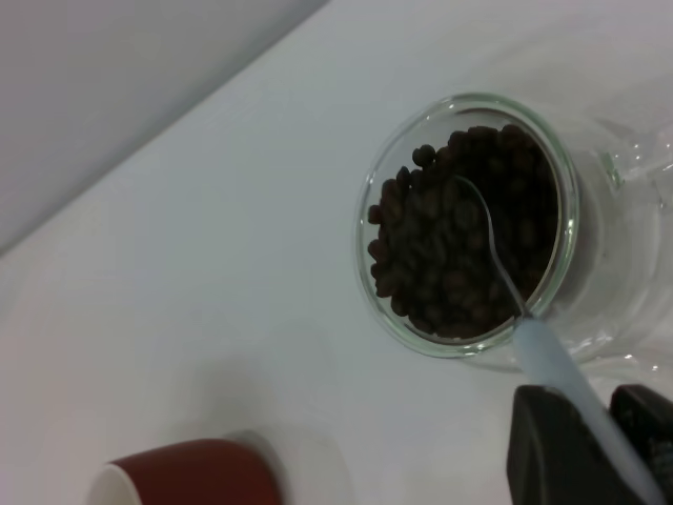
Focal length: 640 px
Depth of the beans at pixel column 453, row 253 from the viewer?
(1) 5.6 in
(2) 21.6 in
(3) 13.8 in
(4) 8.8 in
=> (4)
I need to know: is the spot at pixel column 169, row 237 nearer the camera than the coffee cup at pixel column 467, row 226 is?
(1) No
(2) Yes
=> (1)
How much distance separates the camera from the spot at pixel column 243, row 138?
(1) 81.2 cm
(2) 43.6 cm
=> (2)
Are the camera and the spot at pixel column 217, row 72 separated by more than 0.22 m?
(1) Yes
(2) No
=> (1)
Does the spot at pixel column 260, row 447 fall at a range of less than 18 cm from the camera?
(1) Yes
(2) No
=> (2)
